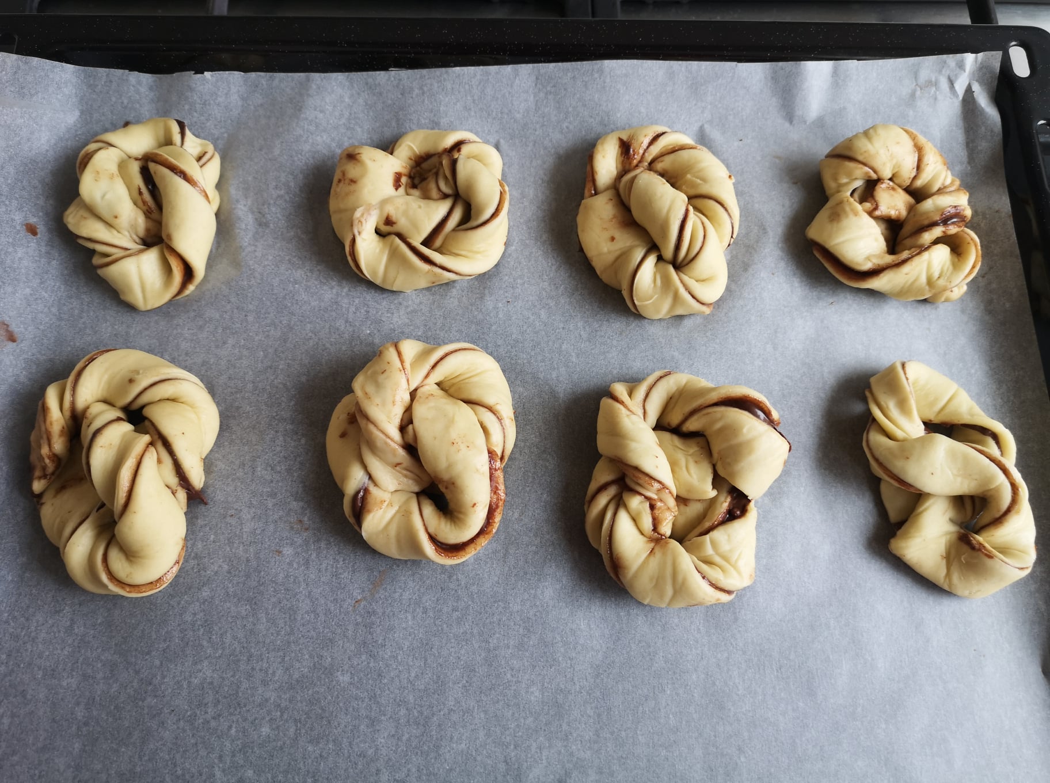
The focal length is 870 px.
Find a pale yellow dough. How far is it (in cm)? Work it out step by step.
Pixel: (121, 468)
Edge pixels: (108, 592), (133, 350)
Span in the image = √((133 − 108)² + (592 − 350)²) = 243 px
True span ≈ 9.2 cm
Distance from the camera = focal length × true span / span in the image = 870 × 9.2 / 243 = 32.9 cm
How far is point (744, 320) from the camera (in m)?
0.38
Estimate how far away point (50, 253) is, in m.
0.36
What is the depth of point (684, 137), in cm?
38.6
